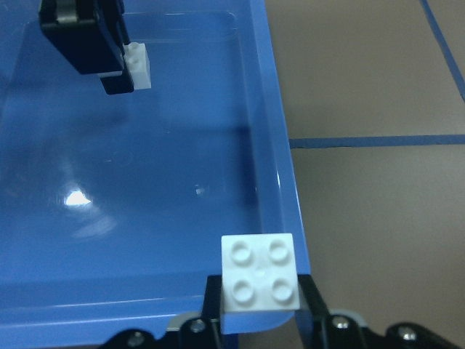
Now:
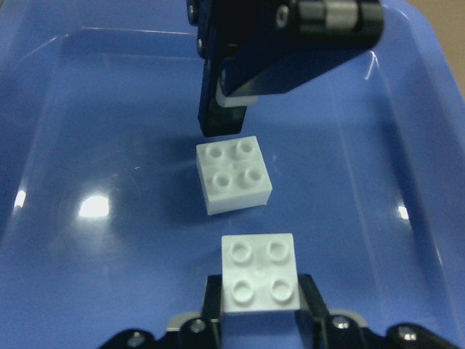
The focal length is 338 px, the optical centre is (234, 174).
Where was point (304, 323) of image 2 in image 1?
on the gripper
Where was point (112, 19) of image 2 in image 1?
hidden
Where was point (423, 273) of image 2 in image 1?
[242, 144]
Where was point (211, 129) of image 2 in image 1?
moved
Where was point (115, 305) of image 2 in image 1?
[61, 167]
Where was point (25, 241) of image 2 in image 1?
[11, 139]
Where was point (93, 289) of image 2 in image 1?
[49, 160]
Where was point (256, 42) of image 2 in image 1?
moved
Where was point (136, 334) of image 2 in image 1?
on the gripper
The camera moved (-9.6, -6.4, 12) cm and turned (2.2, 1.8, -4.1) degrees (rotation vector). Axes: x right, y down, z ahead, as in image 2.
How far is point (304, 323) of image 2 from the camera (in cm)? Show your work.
Match in image 1: it moves with the camera, so can't triangulate
Depth by eye ≈ 14.2 cm
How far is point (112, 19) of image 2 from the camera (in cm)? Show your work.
Match in image 1: hidden, so can't triangulate
Depth by eye ≈ 22.7 cm
